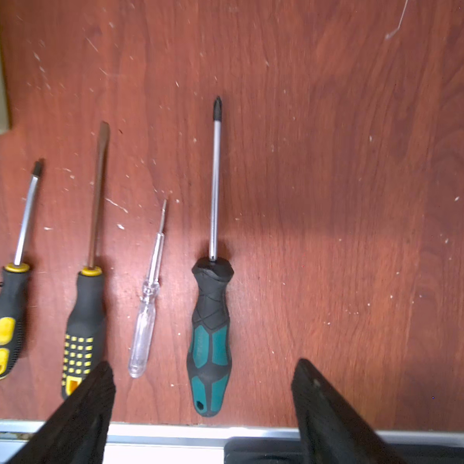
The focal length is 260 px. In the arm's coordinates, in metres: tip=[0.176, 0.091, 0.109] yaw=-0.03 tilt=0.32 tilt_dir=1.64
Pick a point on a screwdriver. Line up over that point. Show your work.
Screwdriver: at (208, 355)
Spot straight below the gripper: (213, 293)
Offset right in the picture: about -0.003 m
Offset up in the picture: about -0.039 m
Picture right, in the arm's axes = (cos(yaw), sin(yaw)) = (cos(-0.03), sin(-0.03)) = (1.000, -0.030)
Picture up, in the arm's axes = (-sin(yaw), cos(yaw)) = (0.030, 1.000)
Move = offset right * picture right + offset up * picture up = -0.003 * (1.000, -0.030) + (-0.039) * (0.030, 1.000) = (-0.004, -0.039) m
Goal = tip + move = (0.176, 0.091) + (-0.004, -0.039) = (0.172, 0.052) m
Distance to move = sqrt((-0.004)^2 + (-0.039)^2) = 0.039 m
Lined up to begin with (within 0.02 m)? 0.039 >= 0.02, so no
